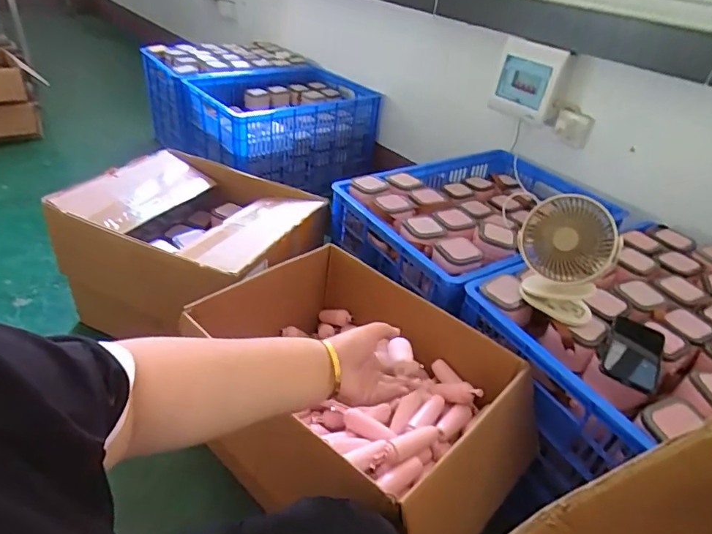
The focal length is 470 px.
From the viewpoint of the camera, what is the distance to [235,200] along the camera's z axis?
1.19 meters

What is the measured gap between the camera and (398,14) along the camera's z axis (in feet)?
4.62

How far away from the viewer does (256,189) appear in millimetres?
1154

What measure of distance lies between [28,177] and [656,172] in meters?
1.95

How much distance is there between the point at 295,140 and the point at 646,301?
43.94 inches

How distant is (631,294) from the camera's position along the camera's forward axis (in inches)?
35.16

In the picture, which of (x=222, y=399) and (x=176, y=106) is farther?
(x=176, y=106)

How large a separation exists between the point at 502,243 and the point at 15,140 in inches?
69.26

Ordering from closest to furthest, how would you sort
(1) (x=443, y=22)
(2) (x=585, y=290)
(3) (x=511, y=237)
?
1. (2) (x=585, y=290)
2. (3) (x=511, y=237)
3. (1) (x=443, y=22)

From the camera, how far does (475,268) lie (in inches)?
36.20

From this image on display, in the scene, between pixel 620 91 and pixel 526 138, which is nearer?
pixel 620 91

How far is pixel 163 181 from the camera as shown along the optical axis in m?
1.15

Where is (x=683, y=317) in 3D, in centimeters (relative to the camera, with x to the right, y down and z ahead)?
(58.6, 9.1, 83.0)

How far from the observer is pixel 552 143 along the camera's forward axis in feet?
4.27

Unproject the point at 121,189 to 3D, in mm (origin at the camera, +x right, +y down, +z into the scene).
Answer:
(-531, -175, 1060)

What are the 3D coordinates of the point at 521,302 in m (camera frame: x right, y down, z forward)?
(0.293, 0.063, 0.825)

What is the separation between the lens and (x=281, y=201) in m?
1.14

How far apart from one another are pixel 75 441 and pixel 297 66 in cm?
166.3

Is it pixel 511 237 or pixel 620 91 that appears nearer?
pixel 511 237

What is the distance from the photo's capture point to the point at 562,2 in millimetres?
1104

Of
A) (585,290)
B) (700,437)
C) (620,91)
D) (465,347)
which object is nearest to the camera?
(700,437)

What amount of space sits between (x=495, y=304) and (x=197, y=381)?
0.57 meters

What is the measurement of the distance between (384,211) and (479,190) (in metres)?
0.39
